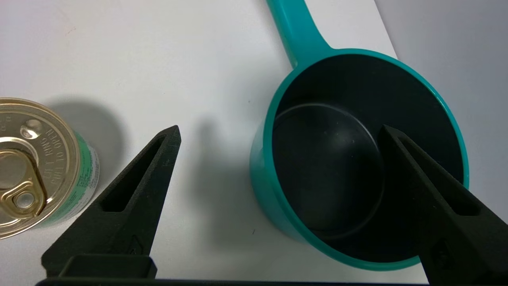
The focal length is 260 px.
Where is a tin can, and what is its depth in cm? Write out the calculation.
Position in the image: (48, 157)
Edge pixels: (49, 109), (49, 224)
Span in pixels = 224 - 109 = 115 px
Real span ≈ 5.7 cm
Distance = focal length × real span / span in pixels = 260 × 5.7 / 115 = 12.9 cm
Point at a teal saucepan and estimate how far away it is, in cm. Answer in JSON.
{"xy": [350, 90], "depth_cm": 19.2}
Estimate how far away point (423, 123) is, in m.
0.171
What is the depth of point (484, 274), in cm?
6.5
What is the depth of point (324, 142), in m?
0.212
